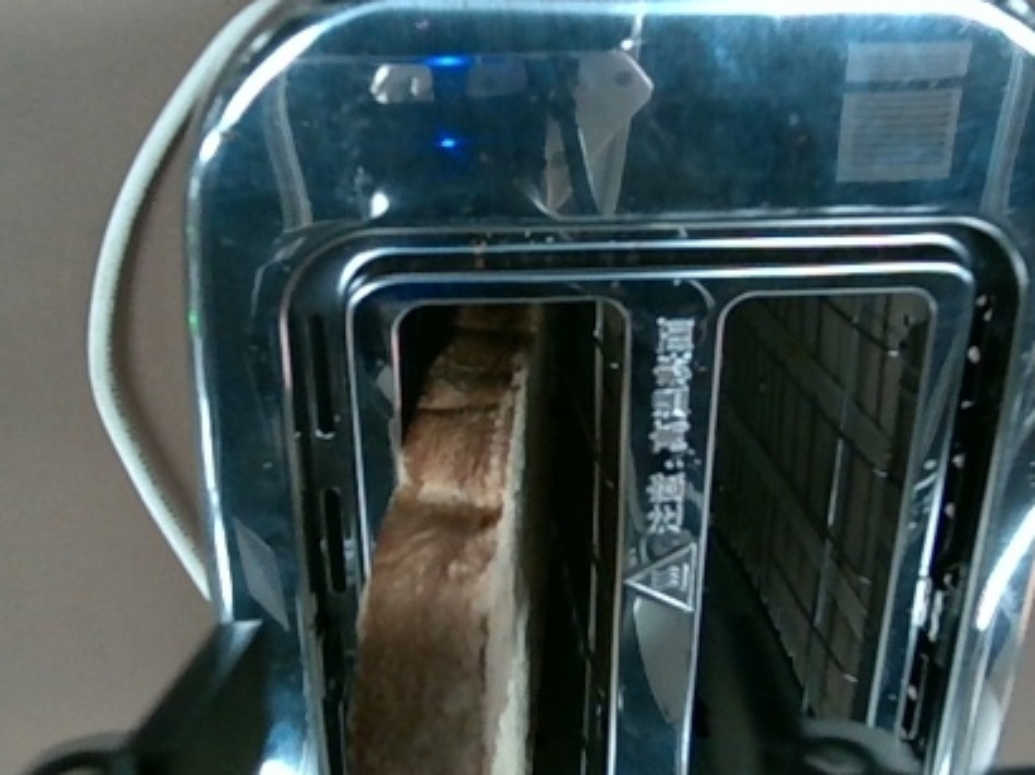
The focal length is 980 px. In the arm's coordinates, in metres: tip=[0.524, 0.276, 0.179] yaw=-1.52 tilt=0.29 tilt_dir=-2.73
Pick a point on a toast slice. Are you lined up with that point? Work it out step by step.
Toast slice: pixel (445, 644)
Where the gripper would land: (491, 658)
Offset right in the image ≈ -0.007 m
Offset up in the image ≈ 0.025 m
Image right, in the arm's axes = (cos(yaw), sin(yaw)) = (cos(-1.52), sin(-1.52)) = (0.051, -0.999)
Image up, in the arm's axes = (-sin(yaw), cos(yaw)) = (0.999, 0.051)
Move = offset right × image right + offset up × image up = -0.007 × (0.051, -0.999) + 0.025 × (0.999, 0.051) = (0.025, 0.008) m
Target = tip + move = (0.524, 0.276) + (0.025, 0.008) = (0.549, 0.284) m
Length of the move = √(0.025² + 0.008²) = 0.026 m
Lined up (within 0.02 m)? 0.026 ≥ 0.02, so no
